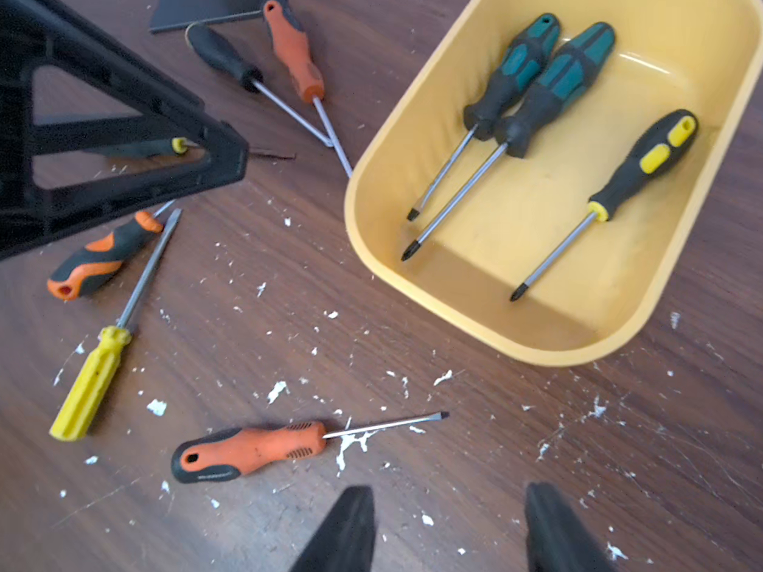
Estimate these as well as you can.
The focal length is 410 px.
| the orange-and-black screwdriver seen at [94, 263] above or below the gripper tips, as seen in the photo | above |
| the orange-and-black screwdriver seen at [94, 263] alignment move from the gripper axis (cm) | left: 25.8 / down: 3.8 |
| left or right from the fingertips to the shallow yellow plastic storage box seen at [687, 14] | right |
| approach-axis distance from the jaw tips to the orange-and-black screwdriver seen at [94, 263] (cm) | 21.0 |
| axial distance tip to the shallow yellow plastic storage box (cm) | 23.4 |
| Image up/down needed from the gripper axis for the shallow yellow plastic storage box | up |
